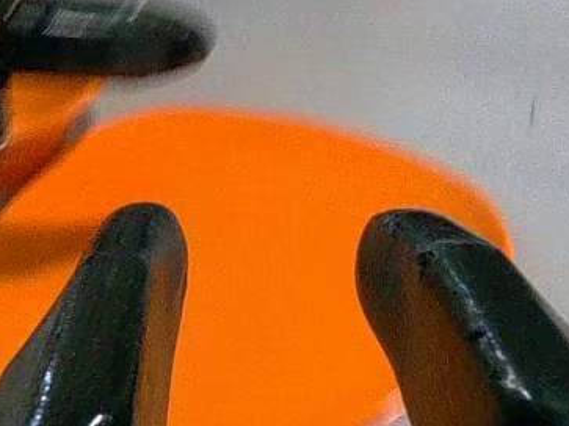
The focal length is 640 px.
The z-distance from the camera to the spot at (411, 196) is 11.2 inches.
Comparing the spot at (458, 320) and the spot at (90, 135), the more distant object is the spot at (90, 135).
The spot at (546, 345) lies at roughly 2.7 inches from the camera.
